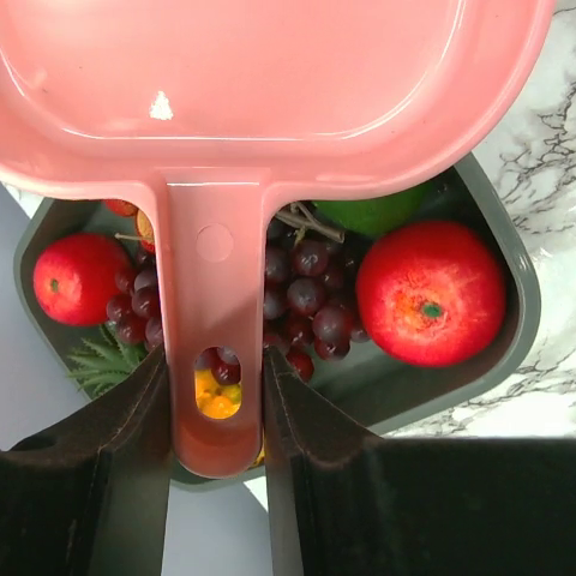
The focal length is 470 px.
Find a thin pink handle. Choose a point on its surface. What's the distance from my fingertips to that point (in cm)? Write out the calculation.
Where the fingertips would meet: pixel (220, 353), depth: about 14.9 cm
Thin pink handle: pixel (209, 222), depth: about 11.4 cm
Forward = object depth - fingertip depth = 11.4 - 14.9 = -3.5 cm
Right of the fingertips: about -0.1 cm
Down from the fingertips: about -3.6 cm
Straight-line distance = sqrt(forward^2 + right^2 + down^2) = sqrt((-3.5)^2 + (-0.1)^2 + (-3.6)^2) = 5.0 cm
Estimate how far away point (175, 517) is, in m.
0.430
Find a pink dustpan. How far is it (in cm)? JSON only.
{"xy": [211, 113], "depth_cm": 12.7}
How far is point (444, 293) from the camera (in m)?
0.221
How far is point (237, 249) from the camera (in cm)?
11.5
